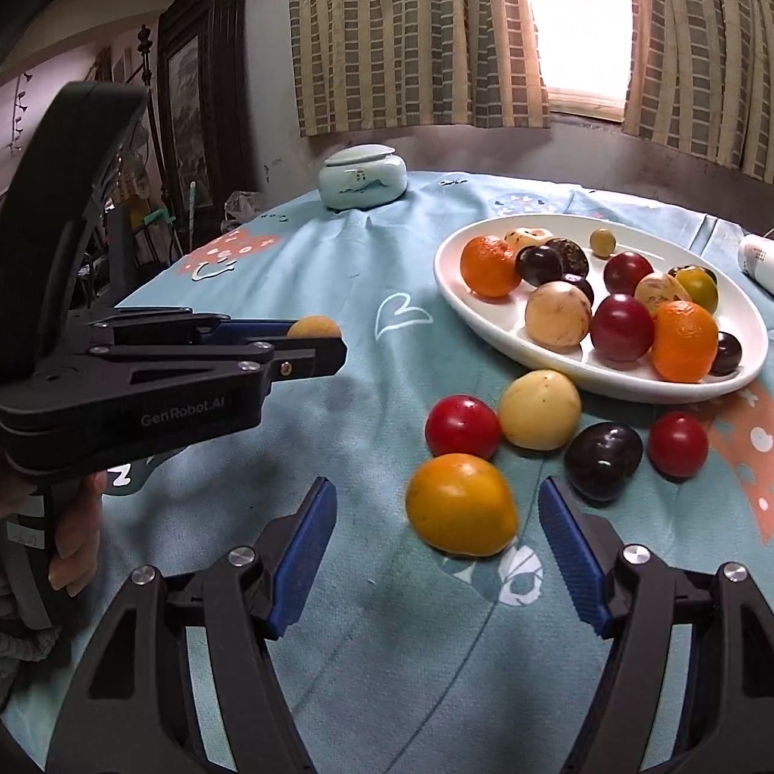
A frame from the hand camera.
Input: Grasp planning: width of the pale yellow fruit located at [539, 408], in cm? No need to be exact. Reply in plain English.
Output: To grasp the pale yellow fruit located at [539, 408], the gripper must open about 4 cm.
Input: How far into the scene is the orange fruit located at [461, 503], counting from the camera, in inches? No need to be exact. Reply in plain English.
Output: The orange fruit located at [461, 503] is at a depth of 5 in.
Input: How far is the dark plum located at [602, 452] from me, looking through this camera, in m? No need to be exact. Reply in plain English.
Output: Measured from the camera, the dark plum located at [602, 452] is 0.14 m away.
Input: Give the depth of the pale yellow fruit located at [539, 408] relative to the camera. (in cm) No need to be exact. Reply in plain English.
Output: From the viewpoint of this photo, the pale yellow fruit located at [539, 408] is 15 cm away.
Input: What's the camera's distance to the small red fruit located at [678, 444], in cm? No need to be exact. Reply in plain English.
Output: The camera sees the small red fruit located at [678, 444] at a depth of 14 cm.
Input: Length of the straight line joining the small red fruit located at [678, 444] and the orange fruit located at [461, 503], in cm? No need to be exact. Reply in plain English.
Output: The straight-line distance between the small red fruit located at [678, 444] and the orange fruit located at [461, 503] is 10 cm.
